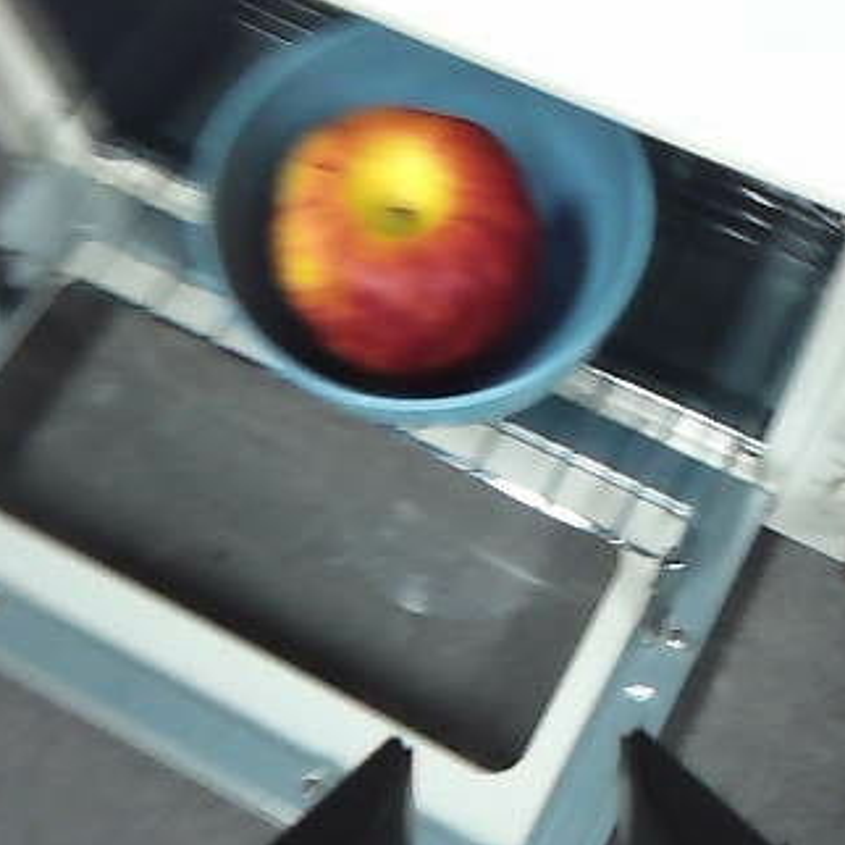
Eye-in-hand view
Does the TCP fall short of the bowl located at [602, 203] after 6 inches along its heading? Return a boolean.
=> True
Does the robot need to move its hand up or down, as its camera sees things, to point at the apple located at [400, 240]?
=> up
If we only count the gripper's forward direction, how far is the apple located at [400, 240] from the fingertips, in inches? No need to be exact.
=> 8
Shift the hand to face the bowl located at [602, 203]: how much over and up or down, in inches? No need to be exact. Use signs: + is right and up.
=> (1, 1)
Relative to my gripper, is the apple located at [400, 240] on the left or the right?
=> left
